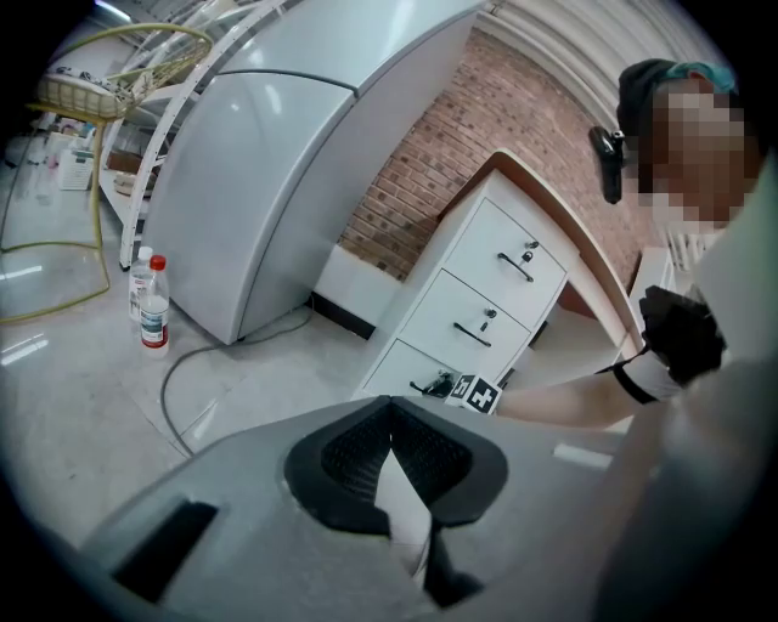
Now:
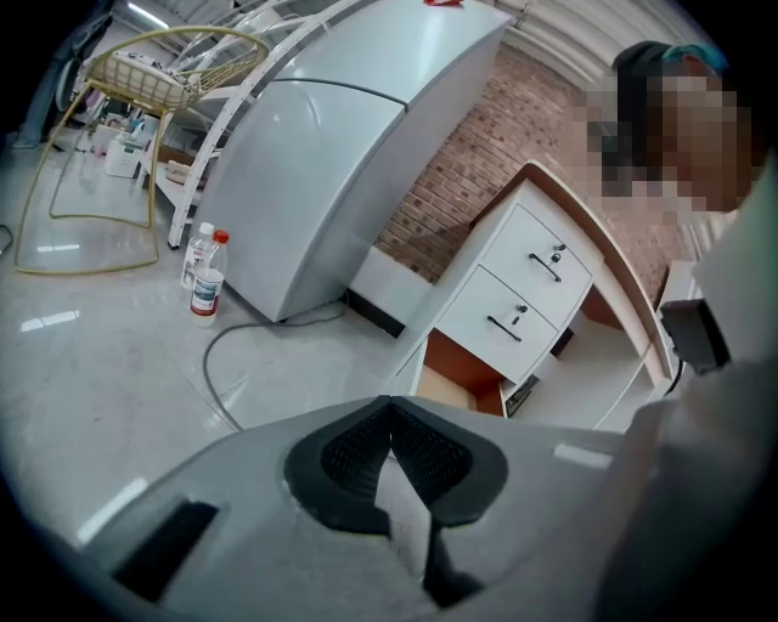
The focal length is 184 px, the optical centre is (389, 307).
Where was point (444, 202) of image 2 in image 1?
[409, 194]
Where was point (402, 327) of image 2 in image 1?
[373, 328]
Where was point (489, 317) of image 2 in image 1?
[455, 324]
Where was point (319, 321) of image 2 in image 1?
[282, 333]
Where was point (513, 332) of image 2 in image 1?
[482, 338]
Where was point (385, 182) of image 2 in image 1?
[340, 178]
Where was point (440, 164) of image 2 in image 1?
[405, 154]
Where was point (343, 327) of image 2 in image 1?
[309, 335]
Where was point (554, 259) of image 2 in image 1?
[526, 258]
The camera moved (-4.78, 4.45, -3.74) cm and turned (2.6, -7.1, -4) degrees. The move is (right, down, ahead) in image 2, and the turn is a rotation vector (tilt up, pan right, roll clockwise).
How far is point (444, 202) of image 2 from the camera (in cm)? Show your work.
Match in image 1: (409, 194)
Lens distortion: too large to triangulate
Depth ≈ 87.9 cm
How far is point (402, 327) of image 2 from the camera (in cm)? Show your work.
Match in image 1: (373, 328)
Lens distortion: small
Corrected for the turn = (373, 328) rotated by (-2.6, 7.1, 4) degrees = (394, 336)
Parallax in y = 336 − 327 = 9 px, too small to triangulate
Depth ≈ 98.4 cm
